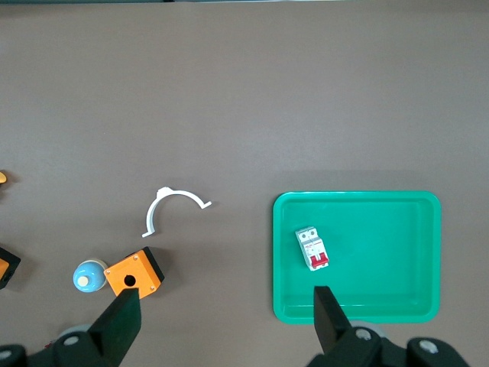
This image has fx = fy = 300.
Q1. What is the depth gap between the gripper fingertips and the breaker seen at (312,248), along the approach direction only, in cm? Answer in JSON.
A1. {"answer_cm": 36.5}

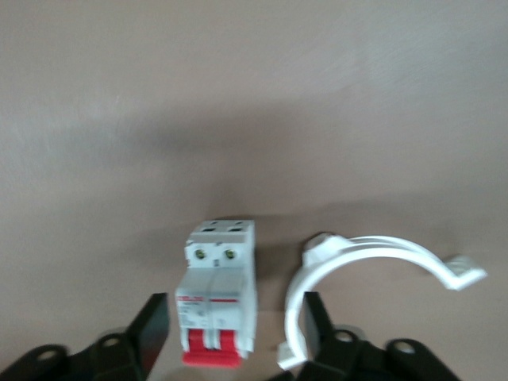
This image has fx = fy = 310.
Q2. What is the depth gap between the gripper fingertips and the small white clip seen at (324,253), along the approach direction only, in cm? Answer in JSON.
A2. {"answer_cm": 4.0}

